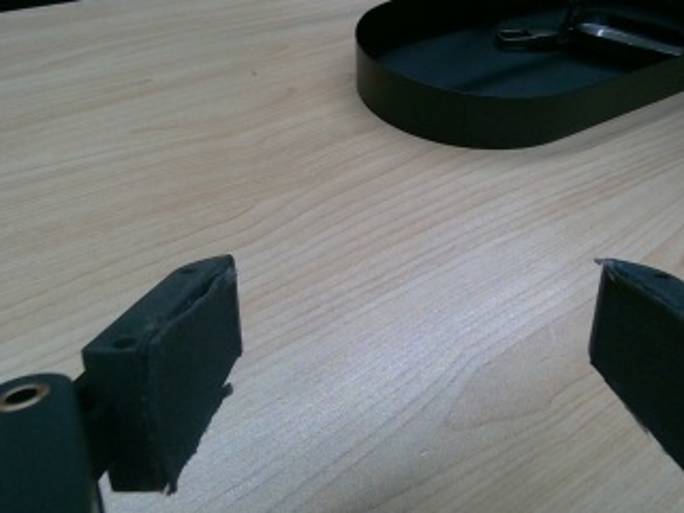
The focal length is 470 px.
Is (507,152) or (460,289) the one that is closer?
(460,289)

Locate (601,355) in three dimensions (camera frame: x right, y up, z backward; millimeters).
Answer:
(52, -20, -90)

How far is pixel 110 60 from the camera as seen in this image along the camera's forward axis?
31.8 centimetres

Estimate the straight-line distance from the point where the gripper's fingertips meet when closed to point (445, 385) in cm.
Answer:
5.4

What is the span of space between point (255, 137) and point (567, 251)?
16.6cm

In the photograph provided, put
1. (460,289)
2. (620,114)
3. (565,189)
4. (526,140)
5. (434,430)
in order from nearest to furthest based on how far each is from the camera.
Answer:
(434,430)
(460,289)
(565,189)
(526,140)
(620,114)

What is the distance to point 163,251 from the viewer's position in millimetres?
195

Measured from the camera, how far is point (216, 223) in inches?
8.11

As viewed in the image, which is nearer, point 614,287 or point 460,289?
point 614,287

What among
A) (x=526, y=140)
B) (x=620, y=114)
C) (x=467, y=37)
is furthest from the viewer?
(x=467, y=37)

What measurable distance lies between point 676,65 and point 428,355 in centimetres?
24.7

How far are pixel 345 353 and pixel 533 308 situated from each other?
7.3cm

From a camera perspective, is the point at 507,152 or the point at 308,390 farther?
the point at 507,152

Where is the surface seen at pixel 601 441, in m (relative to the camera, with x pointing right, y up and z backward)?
(0.079, -0.056, -0.135)

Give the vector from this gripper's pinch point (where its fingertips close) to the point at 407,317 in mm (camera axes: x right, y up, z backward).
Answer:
(7, -15, -56)

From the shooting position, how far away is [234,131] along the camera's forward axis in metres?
0.257

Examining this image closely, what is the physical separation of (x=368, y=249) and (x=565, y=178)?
0.364 feet

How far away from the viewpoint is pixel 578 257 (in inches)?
7.38

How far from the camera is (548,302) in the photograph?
17.2cm

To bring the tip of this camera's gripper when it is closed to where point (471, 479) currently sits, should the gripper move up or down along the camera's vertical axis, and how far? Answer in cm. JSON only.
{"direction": "down", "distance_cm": 5.6}

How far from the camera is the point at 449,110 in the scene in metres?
0.233

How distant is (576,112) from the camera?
23.9cm

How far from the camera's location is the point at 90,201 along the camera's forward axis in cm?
21.8

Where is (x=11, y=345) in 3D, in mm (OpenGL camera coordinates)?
(-113, -30, -166)

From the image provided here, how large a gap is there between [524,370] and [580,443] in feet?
0.089

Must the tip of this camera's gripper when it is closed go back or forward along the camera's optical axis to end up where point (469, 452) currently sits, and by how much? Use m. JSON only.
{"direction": "forward", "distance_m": 0.022}

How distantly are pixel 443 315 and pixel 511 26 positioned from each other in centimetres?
28.9
